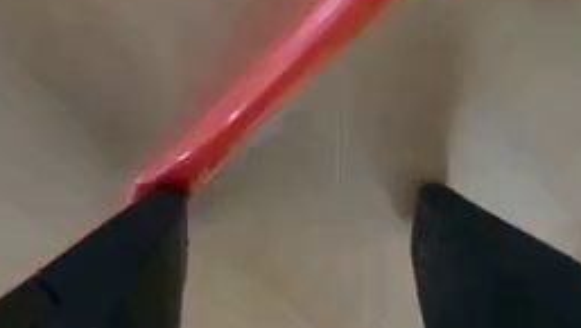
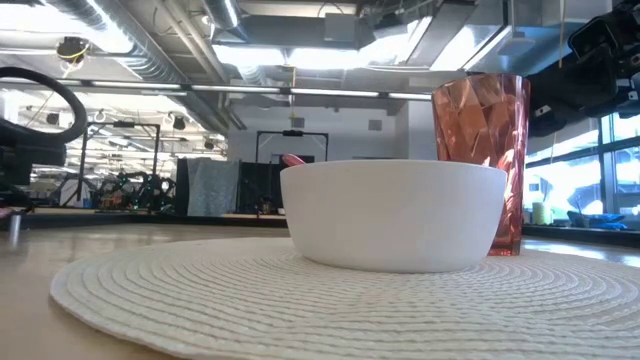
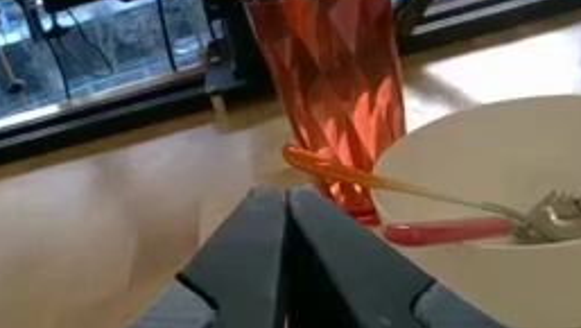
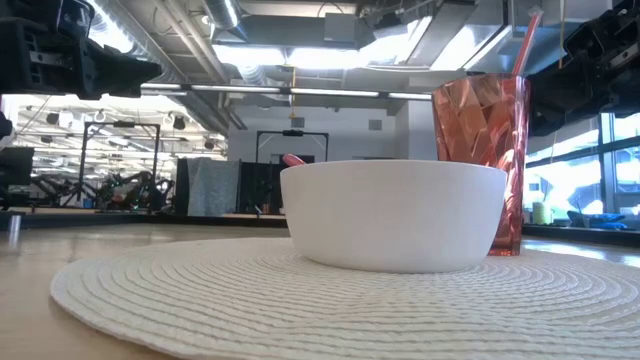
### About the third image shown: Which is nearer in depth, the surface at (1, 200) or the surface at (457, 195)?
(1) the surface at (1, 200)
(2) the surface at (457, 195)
2

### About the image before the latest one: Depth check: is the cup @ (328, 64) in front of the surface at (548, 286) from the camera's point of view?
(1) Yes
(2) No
2

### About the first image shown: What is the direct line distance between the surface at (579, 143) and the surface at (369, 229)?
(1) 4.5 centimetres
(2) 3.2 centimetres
2

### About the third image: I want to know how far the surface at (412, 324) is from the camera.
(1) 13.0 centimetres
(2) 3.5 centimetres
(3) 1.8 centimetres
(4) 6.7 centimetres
4

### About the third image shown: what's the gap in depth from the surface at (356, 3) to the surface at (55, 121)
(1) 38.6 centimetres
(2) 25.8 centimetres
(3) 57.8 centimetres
1

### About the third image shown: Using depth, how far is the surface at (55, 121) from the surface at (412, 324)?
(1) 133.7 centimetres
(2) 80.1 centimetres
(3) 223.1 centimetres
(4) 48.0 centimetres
2

